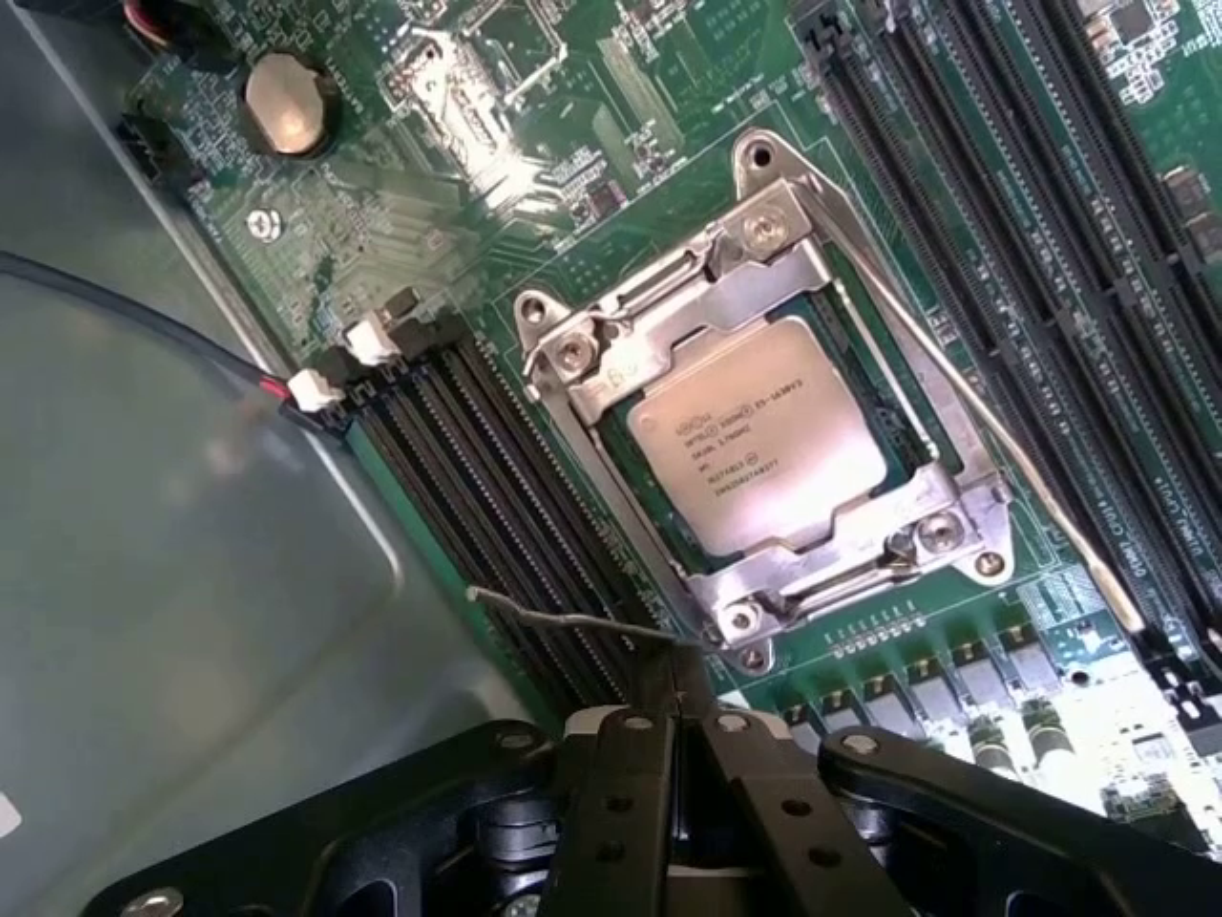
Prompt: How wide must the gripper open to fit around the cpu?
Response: 4.3 cm

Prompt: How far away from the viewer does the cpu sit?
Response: 15.4 cm

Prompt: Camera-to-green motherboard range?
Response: 16.0 cm

